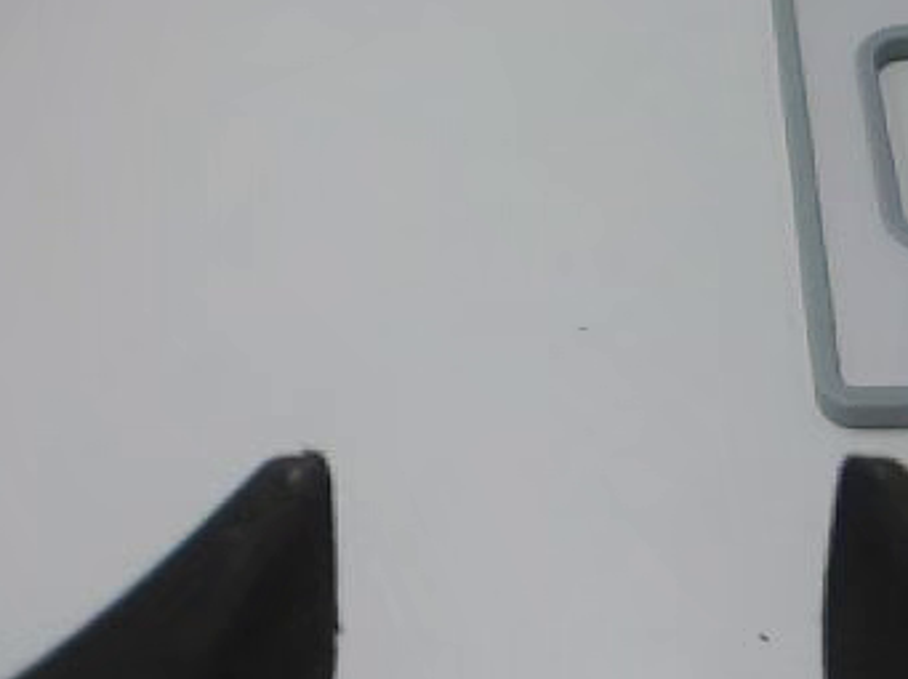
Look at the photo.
the board near 845,246 distance from lens:
43.5 cm
the board near 845,246 left-right relation to gripper:
right
